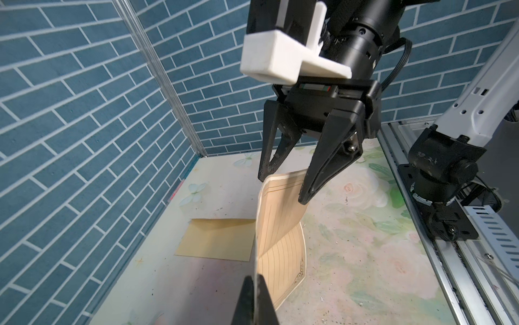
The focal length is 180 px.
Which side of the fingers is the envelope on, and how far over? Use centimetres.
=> left by 8.5
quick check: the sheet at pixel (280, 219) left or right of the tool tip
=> right
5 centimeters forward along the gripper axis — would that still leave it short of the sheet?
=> Yes
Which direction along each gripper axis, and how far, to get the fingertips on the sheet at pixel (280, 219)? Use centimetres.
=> right by 3.4, down by 4.4, forward by 10.2
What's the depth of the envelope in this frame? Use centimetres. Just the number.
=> 49.4
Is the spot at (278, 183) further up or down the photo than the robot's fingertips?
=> Up
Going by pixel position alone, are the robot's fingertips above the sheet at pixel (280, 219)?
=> No
